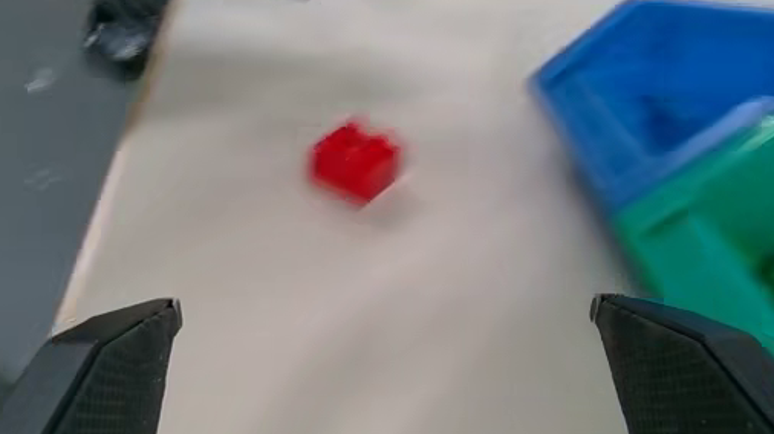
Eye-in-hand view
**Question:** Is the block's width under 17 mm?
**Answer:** No

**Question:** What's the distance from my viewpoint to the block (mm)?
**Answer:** Roughly 264 mm

